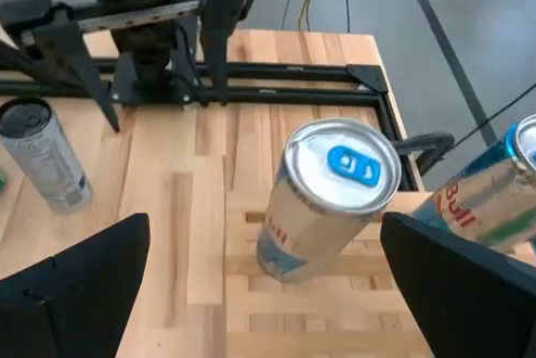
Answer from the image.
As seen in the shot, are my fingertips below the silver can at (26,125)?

yes

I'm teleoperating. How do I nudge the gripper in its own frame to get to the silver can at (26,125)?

left: 21.3 cm, down: 2.7 cm, forward: 23.4 cm

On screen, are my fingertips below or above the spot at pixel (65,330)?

above

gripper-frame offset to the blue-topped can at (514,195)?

right: 13.0 cm, down: 2.1 cm, forward: 6.6 cm

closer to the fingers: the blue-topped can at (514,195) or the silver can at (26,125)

blue-topped can

